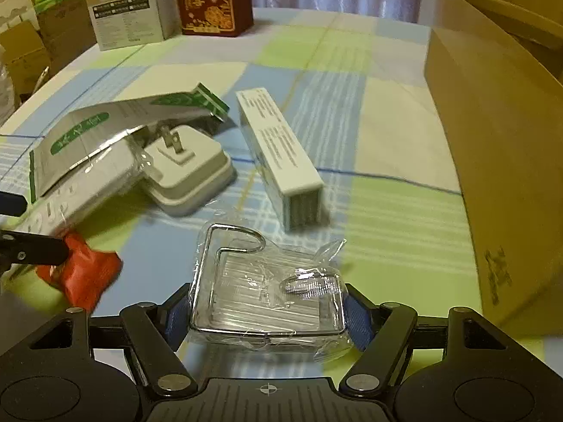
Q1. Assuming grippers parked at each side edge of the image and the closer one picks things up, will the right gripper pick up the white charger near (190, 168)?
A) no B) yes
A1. A)

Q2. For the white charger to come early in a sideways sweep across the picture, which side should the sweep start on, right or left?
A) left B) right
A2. A)

